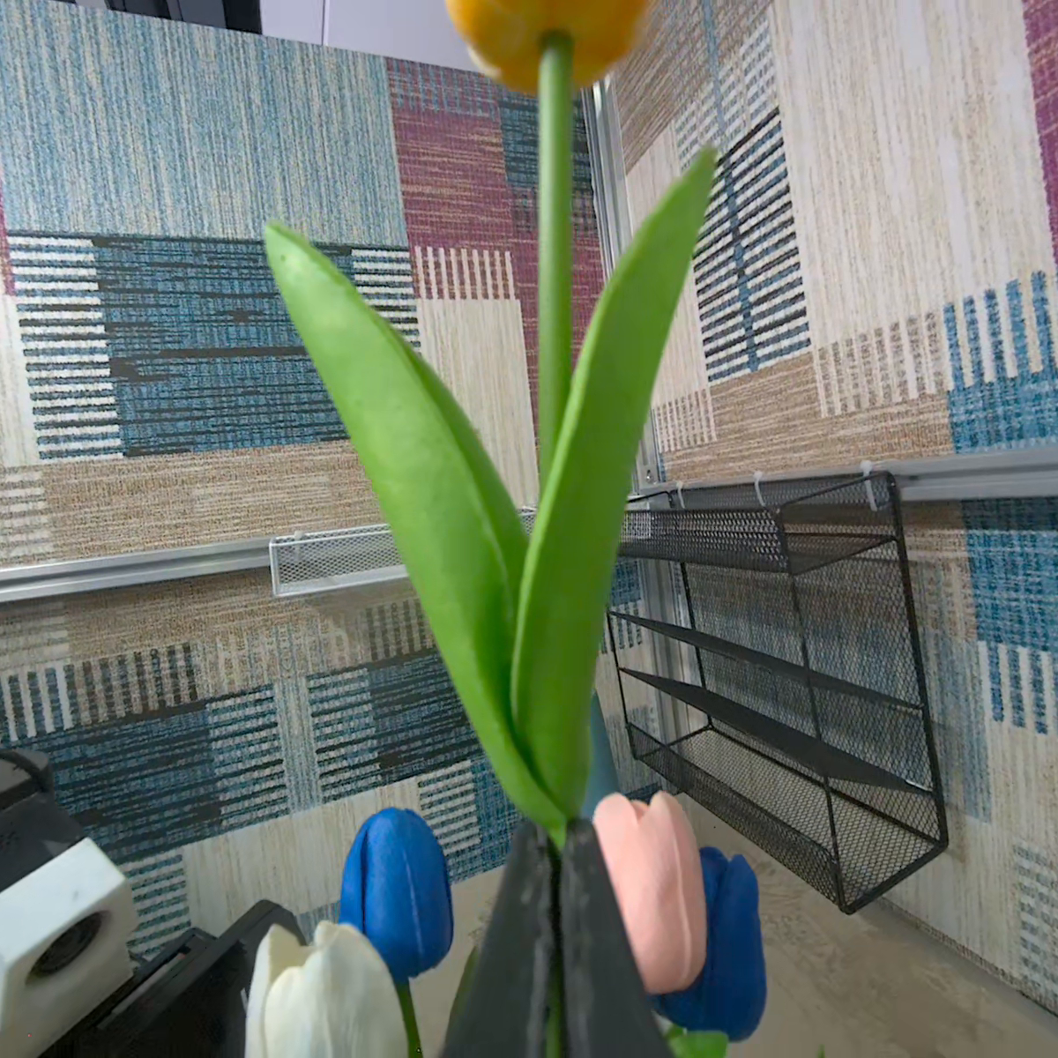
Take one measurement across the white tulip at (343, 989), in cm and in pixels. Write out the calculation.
Actual size: about 3.6 cm
Edges: (250, 989), (395, 989)
Size in the image = 395 - 250 = 145 px
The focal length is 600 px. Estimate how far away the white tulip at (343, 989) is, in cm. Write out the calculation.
Depth = focal length * actual size / size in the image = 600 * 3.6 / 145 = 14.9 cm
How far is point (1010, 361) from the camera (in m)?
0.43
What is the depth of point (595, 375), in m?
0.08
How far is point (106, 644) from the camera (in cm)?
61.9
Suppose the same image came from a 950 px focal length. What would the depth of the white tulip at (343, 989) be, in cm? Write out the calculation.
Depth = focal length * actual size / size in the image = 950 * 3.6 / 145 = 23.6 cm
